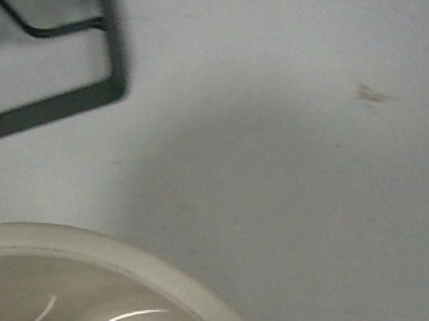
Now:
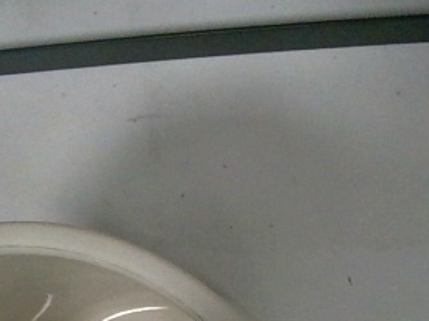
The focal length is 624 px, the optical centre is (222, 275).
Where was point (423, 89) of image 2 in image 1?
[2, 177]
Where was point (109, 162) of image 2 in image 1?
out of view
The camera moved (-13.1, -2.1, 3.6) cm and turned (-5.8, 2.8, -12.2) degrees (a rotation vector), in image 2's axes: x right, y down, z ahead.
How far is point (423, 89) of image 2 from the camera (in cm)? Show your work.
Match in image 1: (2, 177)
Lens distortion: small
Without the rotation = (2, 177) rotated by (5.8, -2.8, 12.2) degrees = (-5, 59)
Shift in x = -5 − 423 = -428 px
Pixels from centre = -5 − 222 = -227 px
Depth = (focal length × move right − pixels from centre × move ahead) ÷ shift = (624 × (-13.1) − (-227) × 3.6) ÷ (-428) = (-8174.4 − (-817.2)) ÷ (-428) = -7357.2 ÷ (-428) = 17.2 cm
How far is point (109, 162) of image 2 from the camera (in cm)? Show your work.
Match in image 1: out of view, so can't triangulate
Depth by eye ≈ 18.5 cm
